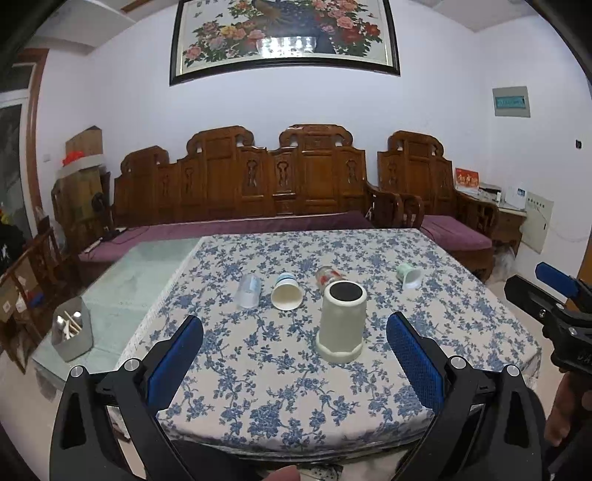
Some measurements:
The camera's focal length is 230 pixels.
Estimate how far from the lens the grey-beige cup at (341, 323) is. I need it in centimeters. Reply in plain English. Approximately 33.8 centimetres.
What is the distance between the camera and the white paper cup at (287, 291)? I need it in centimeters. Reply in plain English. 50.4 centimetres from the camera.
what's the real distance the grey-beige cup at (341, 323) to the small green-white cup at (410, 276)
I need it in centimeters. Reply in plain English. 32.4 centimetres
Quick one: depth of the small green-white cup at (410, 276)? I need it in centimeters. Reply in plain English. Its depth is about 55.6 centimetres.
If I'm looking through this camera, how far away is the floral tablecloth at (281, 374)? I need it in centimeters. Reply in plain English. Close to 35.5 centimetres.
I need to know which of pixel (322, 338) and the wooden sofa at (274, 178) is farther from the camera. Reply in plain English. Probably the wooden sofa at (274, 178).
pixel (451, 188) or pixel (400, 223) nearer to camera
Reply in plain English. That's pixel (400, 223).
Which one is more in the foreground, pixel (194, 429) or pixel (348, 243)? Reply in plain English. That's pixel (194, 429).
